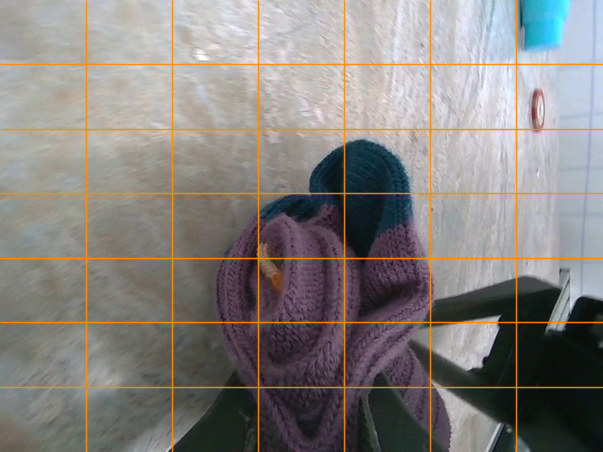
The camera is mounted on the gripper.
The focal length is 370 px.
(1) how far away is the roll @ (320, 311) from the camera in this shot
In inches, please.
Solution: 2.8 inches
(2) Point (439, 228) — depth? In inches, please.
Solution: 8.0 inches
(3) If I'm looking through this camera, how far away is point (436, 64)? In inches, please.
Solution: 7.5 inches
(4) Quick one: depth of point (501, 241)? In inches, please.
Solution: 11.4 inches
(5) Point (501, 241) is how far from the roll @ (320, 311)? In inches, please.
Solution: 10.6 inches
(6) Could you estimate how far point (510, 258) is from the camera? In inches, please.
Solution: 12.2 inches
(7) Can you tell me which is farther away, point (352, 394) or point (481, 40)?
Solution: point (481, 40)
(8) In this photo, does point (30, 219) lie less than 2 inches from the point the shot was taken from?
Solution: no
